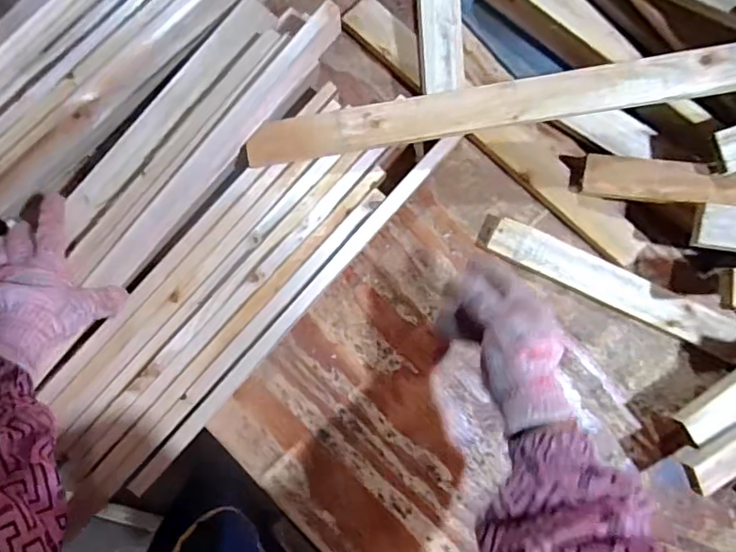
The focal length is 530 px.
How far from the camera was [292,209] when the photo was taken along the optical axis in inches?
21.15

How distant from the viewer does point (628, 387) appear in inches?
23.93

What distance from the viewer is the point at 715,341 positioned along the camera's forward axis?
23.95 inches

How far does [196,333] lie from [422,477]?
0.941 ft

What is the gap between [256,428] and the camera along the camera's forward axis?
551 mm

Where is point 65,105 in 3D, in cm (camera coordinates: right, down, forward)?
(-28.9, -16.2, 48.0)

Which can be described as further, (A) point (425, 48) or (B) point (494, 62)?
(B) point (494, 62)

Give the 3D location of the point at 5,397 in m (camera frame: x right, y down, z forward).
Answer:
(-0.265, 0.089, 0.348)

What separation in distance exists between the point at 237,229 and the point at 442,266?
224mm

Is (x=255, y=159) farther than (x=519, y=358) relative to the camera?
Yes

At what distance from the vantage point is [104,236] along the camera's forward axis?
0.479m

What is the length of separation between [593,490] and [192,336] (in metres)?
0.367

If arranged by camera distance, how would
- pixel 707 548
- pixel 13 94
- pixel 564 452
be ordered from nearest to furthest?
pixel 564 452 < pixel 13 94 < pixel 707 548

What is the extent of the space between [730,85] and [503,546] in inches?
17.80

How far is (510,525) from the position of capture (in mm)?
404

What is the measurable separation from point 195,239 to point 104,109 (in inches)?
6.10

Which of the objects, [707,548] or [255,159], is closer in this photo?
[255,159]

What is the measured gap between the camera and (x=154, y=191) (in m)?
0.486

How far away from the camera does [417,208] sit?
0.591m

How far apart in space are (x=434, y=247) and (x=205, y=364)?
10.82 inches

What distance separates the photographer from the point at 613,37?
625mm

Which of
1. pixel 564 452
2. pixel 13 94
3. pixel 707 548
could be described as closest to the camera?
pixel 564 452

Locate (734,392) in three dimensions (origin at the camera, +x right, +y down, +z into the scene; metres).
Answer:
(0.353, 0.116, 0.562)
